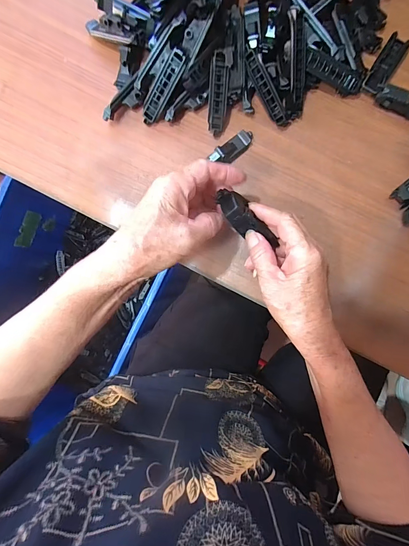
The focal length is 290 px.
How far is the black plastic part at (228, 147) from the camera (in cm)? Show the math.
Edges: (211, 161), (252, 133)
Actual span ~ 5.5 cm
Span in the image = sqrt((252 - 211)**2 + (161 - 133)**2) = 50 px
Distance from the camera = focal length * actual span / span in the image = 290 * 5.5 / 50 = 31.9 cm
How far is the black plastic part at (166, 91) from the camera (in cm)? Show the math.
Edges: (182, 51), (145, 122)
Actual span ~ 8.6 cm
Span in the image = sqrt((182 - 145)**2 + (122 - 51)**2) = 80 px
Distance from the camera = focal length * actual span / span in the image = 290 * 8.6 / 80 = 31.2 cm
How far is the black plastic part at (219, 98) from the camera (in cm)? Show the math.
Edges: (220, 50), (216, 136)
Actual span ~ 9.4 cm
Span in the image = sqrt((220 - 216)**2 + (136 - 50)**2) = 86 px
Distance from the camera = focal length * actual span / span in the image = 290 * 9.4 / 86 = 31.7 cm
